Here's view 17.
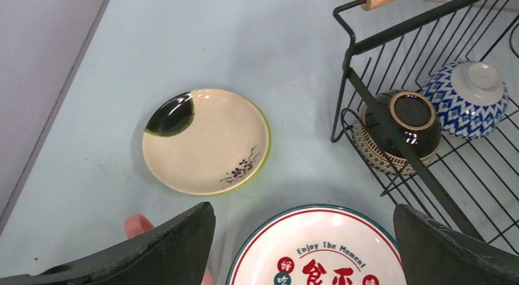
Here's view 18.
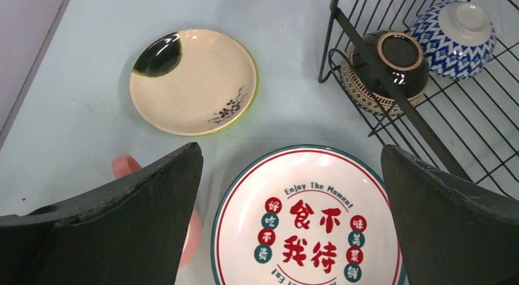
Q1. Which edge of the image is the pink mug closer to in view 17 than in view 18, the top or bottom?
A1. bottom

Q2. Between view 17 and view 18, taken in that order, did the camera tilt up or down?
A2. down

